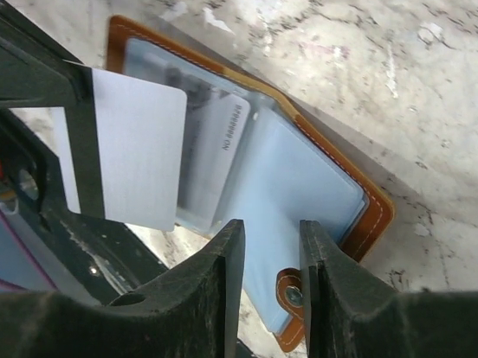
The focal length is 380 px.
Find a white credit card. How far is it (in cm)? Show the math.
Location: (118, 153)
Edges: (57, 142), (180, 154)
Apparent size = sqrt((180 - 57)^2 + (154 - 142)^2) = 124 px
True size ≈ 5.4 cm
Depth = focal length * true size / apparent size = 380 * 5.4 / 124 = 16.5 cm
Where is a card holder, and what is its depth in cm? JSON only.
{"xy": [275, 178], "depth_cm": 17.1}
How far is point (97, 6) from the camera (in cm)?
21.6
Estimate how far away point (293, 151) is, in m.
0.161
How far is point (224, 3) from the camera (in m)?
0.166
